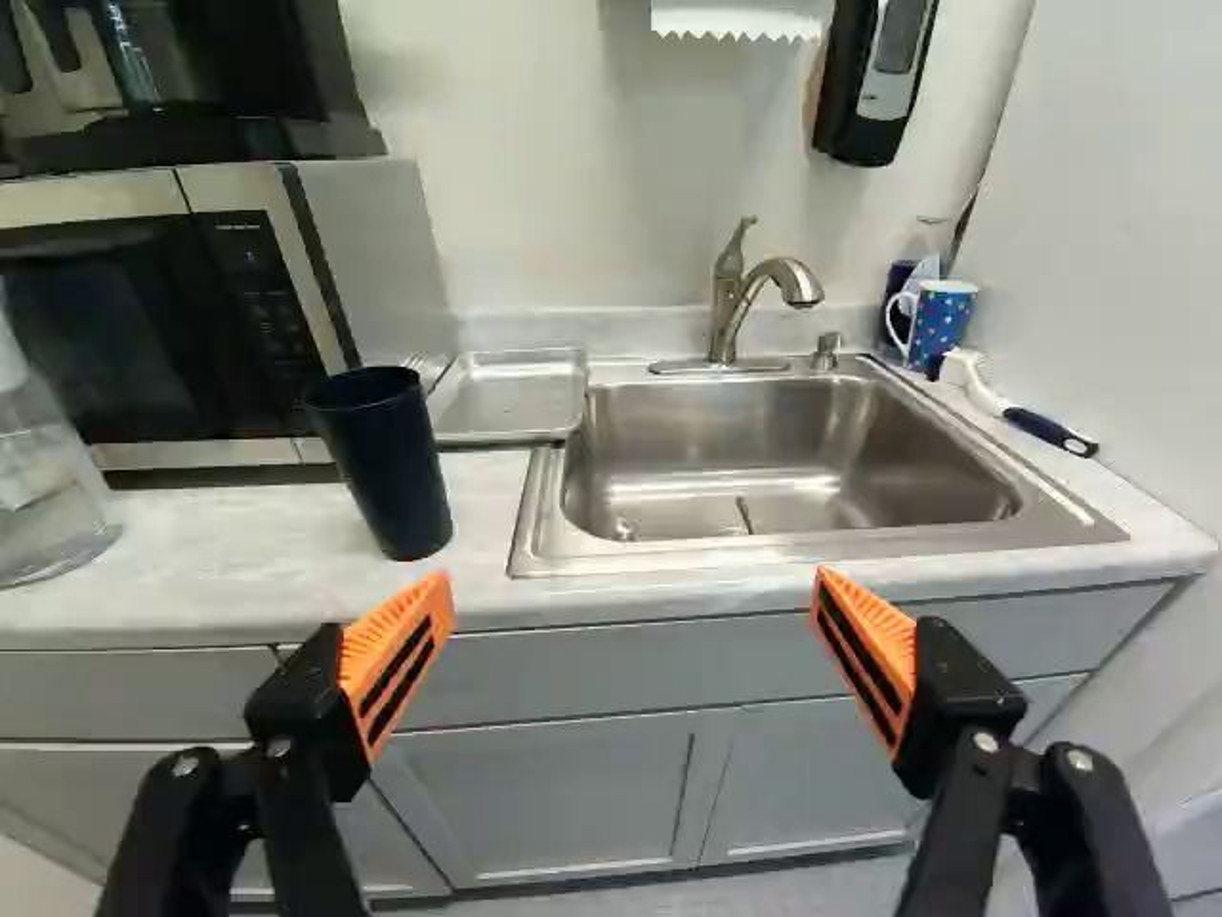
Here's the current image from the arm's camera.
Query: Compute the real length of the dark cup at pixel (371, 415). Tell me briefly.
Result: About 18 centimeters, I think.
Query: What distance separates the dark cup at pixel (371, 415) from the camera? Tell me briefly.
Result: Estimated at 35 centimeters.
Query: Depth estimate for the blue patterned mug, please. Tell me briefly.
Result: Somewhere near 74 centimeters.
